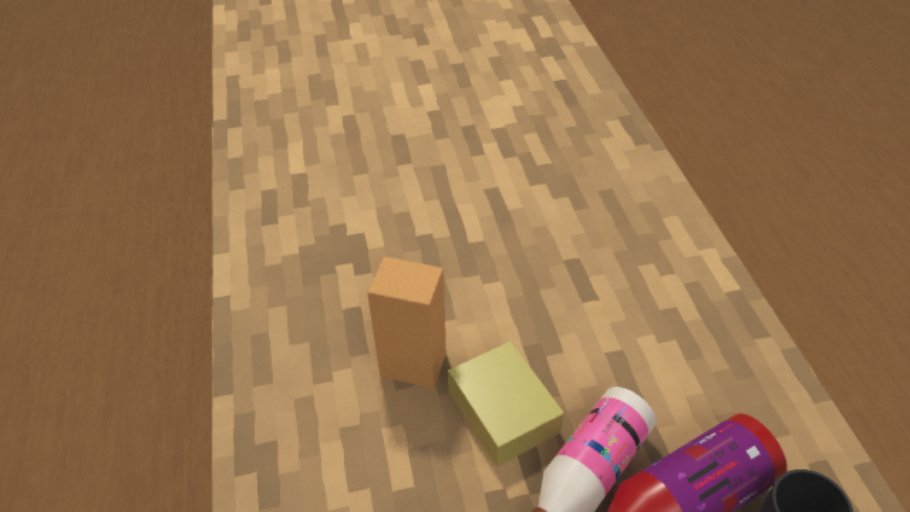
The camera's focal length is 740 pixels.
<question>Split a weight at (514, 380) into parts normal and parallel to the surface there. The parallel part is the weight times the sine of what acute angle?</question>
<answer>0 degrees</answer>
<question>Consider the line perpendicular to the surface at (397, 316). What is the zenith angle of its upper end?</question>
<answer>90 degrees</answer>
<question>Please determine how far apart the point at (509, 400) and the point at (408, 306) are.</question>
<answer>6 inches</answer>
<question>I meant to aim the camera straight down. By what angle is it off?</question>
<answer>43 degrees</answer>
